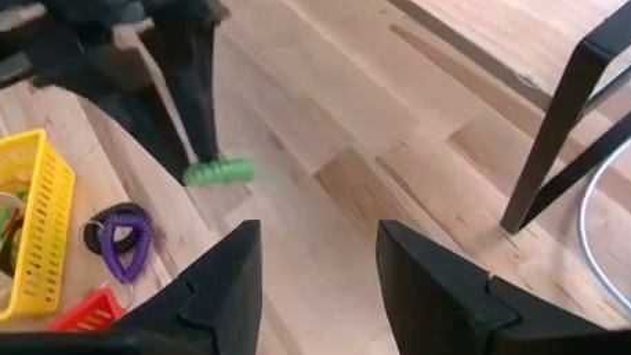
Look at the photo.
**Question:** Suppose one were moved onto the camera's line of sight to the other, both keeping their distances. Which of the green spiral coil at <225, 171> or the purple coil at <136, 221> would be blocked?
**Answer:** the purple coil

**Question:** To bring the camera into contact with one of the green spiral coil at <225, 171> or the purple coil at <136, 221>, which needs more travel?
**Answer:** the purple coil

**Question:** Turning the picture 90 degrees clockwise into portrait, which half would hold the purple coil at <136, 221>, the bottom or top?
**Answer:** top

